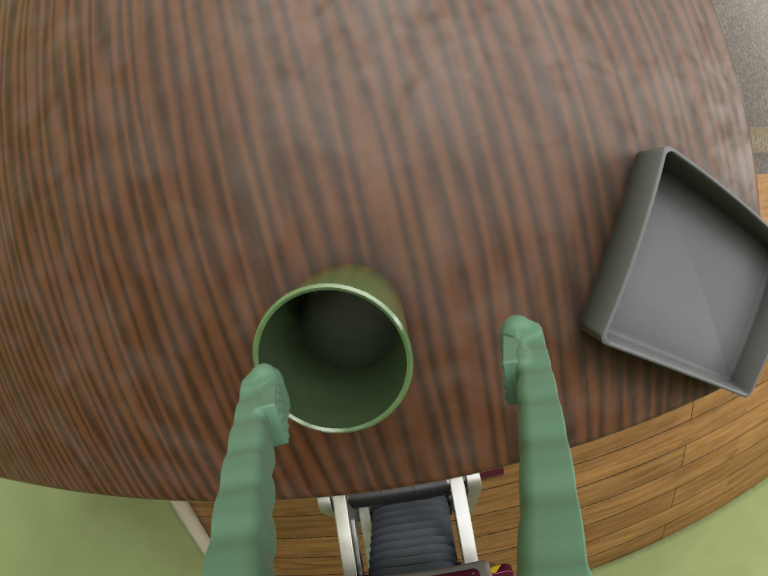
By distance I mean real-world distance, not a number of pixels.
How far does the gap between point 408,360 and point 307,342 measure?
0.359ft

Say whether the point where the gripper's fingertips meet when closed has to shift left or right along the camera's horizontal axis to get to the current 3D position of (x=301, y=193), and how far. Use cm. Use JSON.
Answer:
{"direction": "left", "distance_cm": 6.0}

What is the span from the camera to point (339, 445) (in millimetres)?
298

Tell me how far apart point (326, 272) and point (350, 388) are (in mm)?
77

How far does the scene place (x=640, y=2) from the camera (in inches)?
8.55

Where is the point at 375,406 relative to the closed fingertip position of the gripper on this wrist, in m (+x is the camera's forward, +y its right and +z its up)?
(0.038, -0.008, -0.031)

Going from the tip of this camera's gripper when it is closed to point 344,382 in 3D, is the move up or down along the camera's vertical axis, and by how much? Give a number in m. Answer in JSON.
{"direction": "down", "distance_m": 0.028}

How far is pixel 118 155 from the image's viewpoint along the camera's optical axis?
25.3 centimetres

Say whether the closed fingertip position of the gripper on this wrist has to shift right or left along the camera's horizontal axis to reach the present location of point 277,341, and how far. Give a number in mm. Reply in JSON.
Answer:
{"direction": "left", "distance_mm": 66}

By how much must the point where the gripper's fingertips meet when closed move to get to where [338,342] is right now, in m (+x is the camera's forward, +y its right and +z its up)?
(0.104, -0.036, -0.004)

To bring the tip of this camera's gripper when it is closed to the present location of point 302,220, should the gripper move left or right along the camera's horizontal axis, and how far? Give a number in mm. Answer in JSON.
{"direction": "left", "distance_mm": 60}

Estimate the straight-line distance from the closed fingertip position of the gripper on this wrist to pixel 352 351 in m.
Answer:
0.11

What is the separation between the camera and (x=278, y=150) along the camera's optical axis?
0.830 ft

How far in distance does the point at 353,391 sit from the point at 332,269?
7.7cm

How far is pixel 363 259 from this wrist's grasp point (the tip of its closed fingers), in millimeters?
113

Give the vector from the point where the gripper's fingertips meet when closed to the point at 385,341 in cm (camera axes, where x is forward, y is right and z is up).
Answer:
(10.3, -0.2, -0.3)

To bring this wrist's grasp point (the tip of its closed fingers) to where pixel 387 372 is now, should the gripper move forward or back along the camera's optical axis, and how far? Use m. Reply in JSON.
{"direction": "forward", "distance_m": 0.068}

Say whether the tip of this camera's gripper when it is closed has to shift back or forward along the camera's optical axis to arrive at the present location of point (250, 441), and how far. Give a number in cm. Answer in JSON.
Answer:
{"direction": "back", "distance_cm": 5.9}

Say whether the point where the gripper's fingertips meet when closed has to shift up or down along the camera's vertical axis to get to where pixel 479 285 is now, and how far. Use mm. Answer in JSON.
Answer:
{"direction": "up", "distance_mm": 37}

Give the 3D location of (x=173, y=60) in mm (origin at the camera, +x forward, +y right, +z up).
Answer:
(238, -166, 179)
